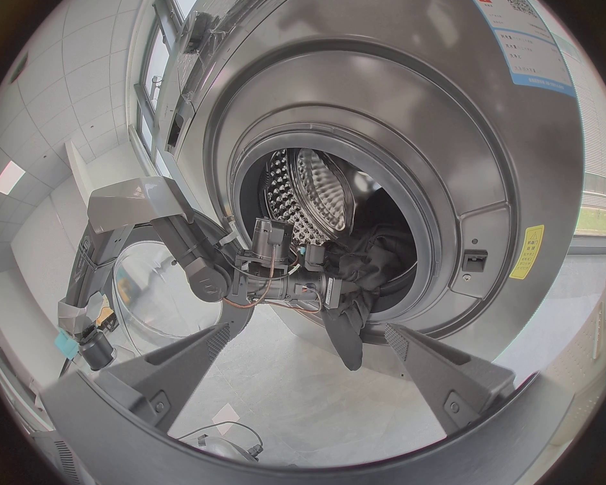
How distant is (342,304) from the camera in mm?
254

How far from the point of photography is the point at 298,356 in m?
0.550

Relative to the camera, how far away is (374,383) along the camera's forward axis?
37.5 cm

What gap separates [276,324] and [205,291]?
611 mm

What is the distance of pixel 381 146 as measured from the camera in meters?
0.108

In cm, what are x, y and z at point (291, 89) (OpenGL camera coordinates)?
(-0.9, 12.8, -10.9)

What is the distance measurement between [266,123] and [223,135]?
8.1 cm

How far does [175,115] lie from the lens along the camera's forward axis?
0.193 m

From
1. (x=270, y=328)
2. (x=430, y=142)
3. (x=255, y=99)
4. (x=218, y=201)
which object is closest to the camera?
(x=430, y=142)

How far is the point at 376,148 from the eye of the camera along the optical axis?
0.358 feet

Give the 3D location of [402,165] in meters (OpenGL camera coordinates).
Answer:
(0.074, 0.057, -0.107)

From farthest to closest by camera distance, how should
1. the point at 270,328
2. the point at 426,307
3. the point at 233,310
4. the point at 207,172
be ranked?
the point at 270,328
the point at 233,310
the point at 207,172
the point at 426,307

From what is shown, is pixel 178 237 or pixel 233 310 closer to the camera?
pixel 178 237

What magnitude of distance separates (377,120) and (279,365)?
0.718m

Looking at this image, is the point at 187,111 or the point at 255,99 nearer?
the point at 255,99

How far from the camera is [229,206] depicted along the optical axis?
11.70 inches

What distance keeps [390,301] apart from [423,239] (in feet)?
0.456

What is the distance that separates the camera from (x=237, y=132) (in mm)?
172

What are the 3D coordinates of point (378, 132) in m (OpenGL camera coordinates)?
(0.055, 0.080, -0.102)

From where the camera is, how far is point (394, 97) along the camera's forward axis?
78mm

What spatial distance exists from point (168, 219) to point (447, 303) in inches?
13.78

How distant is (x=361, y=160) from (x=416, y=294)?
0.159 meters

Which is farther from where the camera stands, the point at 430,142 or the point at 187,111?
the point at 187,111
